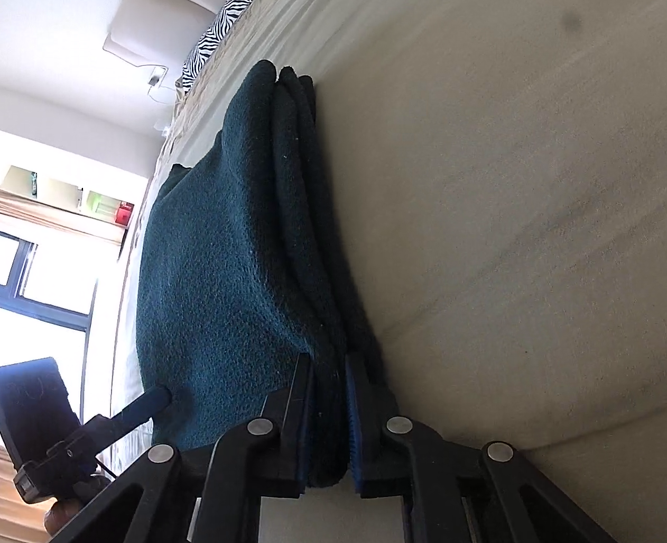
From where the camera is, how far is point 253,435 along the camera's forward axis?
8.0cm

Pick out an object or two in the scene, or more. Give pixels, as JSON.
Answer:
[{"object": "stacked folded layers", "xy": [247, 267]}]

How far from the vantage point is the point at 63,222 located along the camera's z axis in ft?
6.57

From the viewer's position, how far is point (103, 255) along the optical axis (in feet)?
7.56

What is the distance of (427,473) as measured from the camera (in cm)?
6.8

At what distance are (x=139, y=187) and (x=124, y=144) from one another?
0.35 m

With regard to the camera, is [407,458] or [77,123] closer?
[407,458]

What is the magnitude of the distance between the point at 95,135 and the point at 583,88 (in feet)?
8.36

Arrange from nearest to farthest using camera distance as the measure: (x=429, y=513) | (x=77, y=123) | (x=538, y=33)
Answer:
(x=429, y=513)
(x=538, y=33)
(x=77, y=123)

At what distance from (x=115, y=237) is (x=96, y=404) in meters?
1.36

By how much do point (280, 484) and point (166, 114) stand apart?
2.43 m

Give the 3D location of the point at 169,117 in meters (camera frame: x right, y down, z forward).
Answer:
(-1.135, -1.077, 1.898)

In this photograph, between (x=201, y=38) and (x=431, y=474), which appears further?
(x=201, y=38)

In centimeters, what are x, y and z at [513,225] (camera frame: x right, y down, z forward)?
(6.7, -1.7, 10.8)

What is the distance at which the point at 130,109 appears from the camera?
1.77 metres

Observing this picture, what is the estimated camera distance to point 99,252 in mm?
2267

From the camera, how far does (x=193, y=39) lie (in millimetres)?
1293

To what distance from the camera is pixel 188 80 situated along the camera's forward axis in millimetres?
1357
